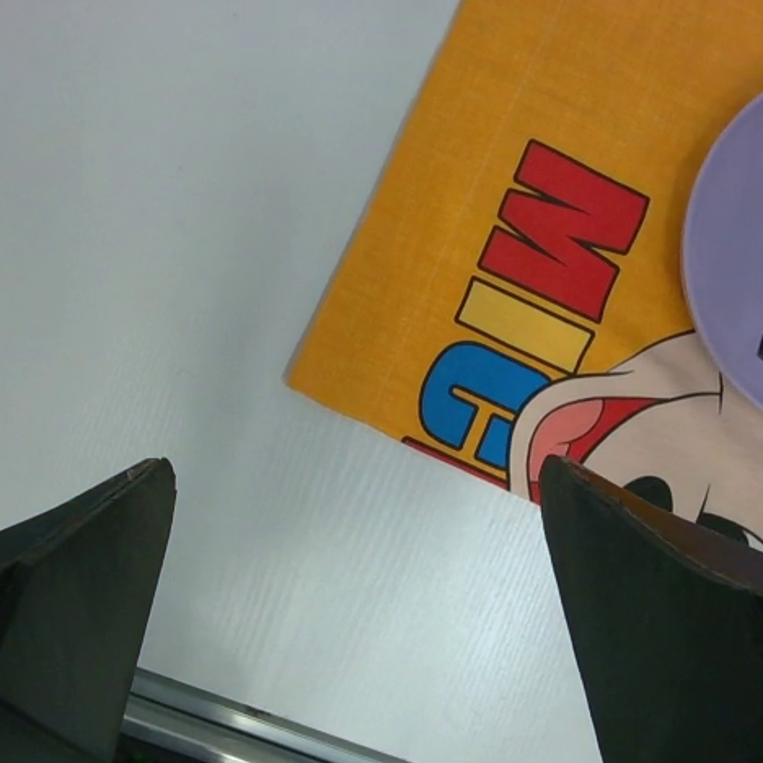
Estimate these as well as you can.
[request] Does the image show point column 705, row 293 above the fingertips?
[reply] Yes.
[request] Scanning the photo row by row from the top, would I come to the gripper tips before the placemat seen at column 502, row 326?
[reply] No.
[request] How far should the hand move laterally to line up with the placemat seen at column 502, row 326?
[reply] 8.0 cm to the right.
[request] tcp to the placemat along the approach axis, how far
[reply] 16.8 cm.
